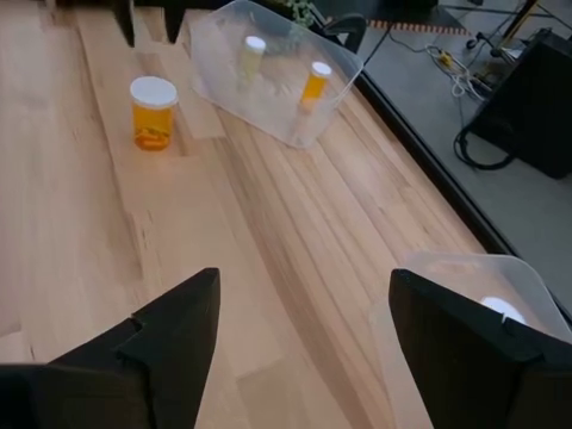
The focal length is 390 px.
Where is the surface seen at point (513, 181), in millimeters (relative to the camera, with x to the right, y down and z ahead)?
(1195, -172, 2058)

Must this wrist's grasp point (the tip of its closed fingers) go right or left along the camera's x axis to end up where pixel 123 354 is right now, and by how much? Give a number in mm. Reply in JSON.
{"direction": "left", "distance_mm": 33}

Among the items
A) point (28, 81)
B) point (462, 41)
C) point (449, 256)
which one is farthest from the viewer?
point (462, 41)

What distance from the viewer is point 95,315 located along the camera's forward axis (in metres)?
0.30

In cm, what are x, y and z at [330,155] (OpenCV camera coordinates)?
(5.7, -7.6, 50.2)

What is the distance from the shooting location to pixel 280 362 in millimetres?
318

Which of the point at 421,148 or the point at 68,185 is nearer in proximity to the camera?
the point at 68,185

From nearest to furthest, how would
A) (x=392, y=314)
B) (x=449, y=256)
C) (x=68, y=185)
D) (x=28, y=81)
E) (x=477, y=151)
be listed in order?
(x=392, y=314) → (x=449, y=256) → (x=68, y=185) → (x=28, y=81) → (x=477, y=151)

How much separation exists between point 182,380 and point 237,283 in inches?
11.06

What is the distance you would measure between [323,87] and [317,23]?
0.26 meters

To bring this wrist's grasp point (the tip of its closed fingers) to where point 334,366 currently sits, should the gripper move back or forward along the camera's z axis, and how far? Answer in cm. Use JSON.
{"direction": "forward", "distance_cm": 22.0}

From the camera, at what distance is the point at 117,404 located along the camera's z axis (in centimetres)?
4.9

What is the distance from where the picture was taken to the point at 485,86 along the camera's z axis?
2.58m

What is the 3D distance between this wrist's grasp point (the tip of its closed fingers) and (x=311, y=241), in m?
0.30

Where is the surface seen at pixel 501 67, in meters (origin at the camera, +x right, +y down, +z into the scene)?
(1.485, -1.016, 2.701)

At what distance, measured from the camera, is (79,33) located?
516 mm

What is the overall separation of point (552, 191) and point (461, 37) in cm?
163.9

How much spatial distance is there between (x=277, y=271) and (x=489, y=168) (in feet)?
6.63

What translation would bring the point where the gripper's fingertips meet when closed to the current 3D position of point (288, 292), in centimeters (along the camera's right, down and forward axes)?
(-0.5, 5.3, 25.1)

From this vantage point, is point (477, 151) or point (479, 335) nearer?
point (479, 335)

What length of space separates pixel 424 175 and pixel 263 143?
8.88 inches

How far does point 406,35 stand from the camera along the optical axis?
2934mm

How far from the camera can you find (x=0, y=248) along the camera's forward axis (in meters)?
0.31

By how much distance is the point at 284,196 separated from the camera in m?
0.43

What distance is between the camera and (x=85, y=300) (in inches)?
11.91

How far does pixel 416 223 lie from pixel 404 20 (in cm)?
320.9

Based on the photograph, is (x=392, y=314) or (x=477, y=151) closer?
(x=392, y=314)
